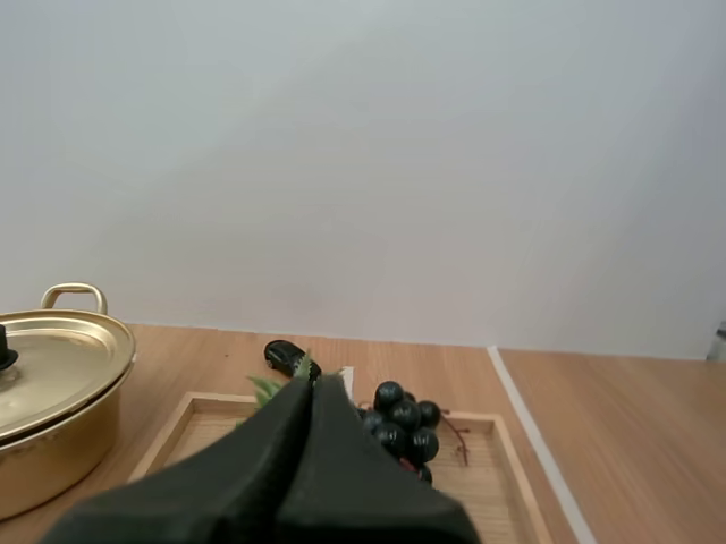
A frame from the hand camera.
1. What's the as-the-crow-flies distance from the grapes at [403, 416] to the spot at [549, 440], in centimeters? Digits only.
16.3
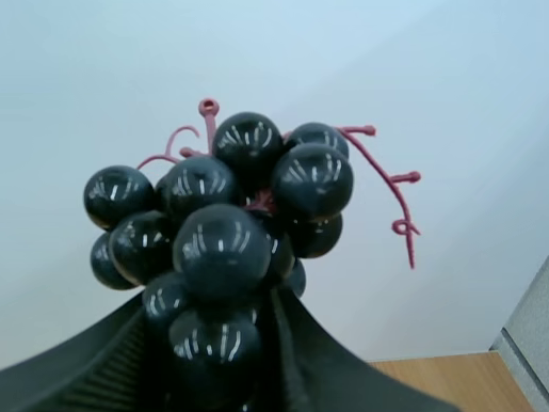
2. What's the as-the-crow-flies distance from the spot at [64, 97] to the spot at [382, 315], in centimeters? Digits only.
42.6
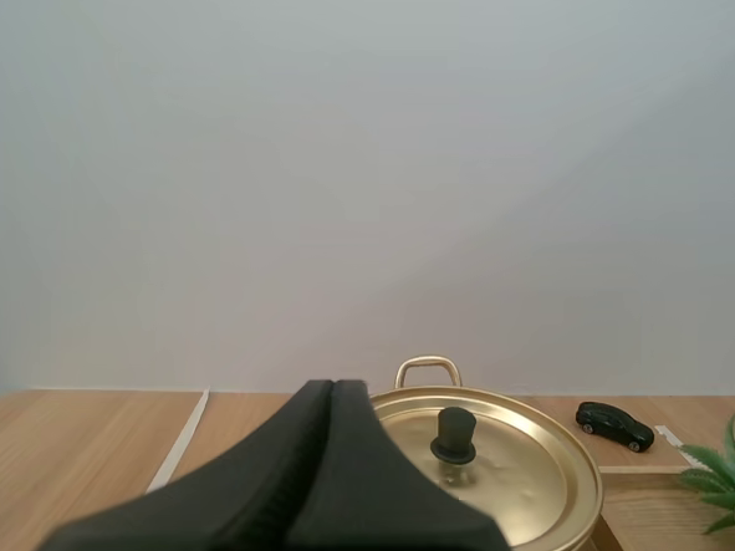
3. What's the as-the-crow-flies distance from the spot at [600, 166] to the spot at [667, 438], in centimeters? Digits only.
26.4
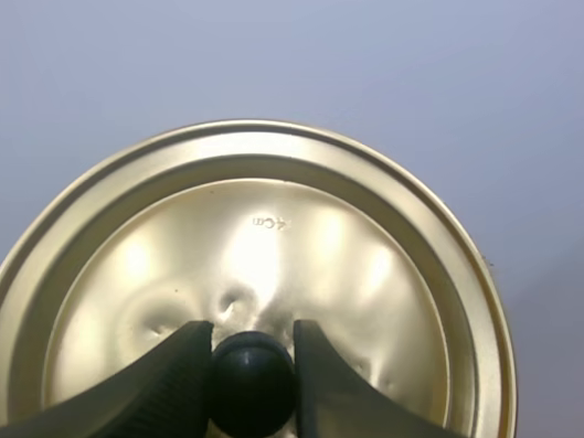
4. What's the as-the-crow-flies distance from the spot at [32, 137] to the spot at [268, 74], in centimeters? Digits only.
18.9
